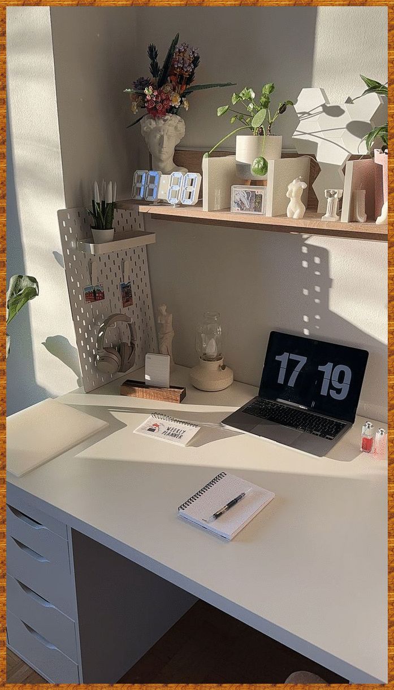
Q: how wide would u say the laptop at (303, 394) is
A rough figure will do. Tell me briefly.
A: About 0.3 meters.
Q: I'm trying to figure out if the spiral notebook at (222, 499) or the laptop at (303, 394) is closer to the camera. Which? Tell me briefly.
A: The spiral notebook is closer to the camera.
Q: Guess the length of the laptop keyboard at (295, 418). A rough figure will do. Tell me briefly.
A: It measures roughly 0.3 meters.
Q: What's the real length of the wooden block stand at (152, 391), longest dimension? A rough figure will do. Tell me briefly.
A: Roughly 0.2 meters.
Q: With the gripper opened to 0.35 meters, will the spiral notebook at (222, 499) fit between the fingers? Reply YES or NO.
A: YES.
